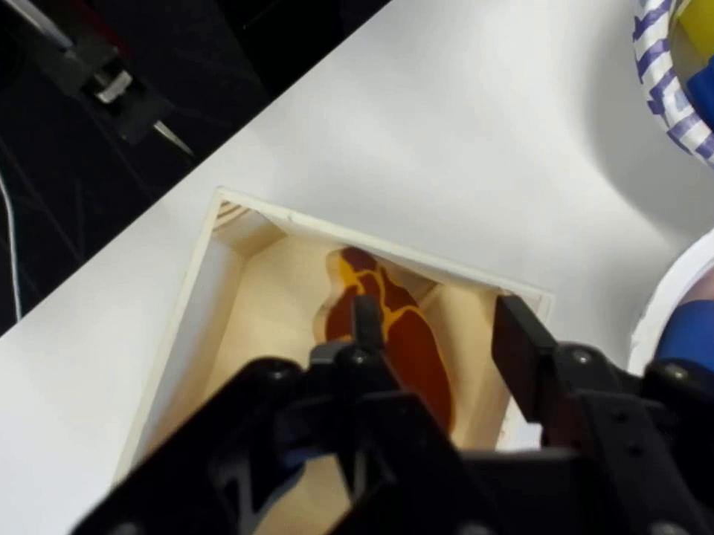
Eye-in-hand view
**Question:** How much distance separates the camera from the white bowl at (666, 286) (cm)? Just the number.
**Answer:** 19.6

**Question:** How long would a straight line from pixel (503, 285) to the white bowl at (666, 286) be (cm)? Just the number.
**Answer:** 5.7

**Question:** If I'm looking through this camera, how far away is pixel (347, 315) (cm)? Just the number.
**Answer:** 22.2

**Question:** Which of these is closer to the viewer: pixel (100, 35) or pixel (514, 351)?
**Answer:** pixel (514, 351)

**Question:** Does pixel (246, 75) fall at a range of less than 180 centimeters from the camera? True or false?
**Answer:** true

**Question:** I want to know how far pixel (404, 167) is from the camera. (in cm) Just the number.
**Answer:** 26.7

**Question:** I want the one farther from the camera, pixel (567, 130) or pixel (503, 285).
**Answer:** pixel (567, 130)

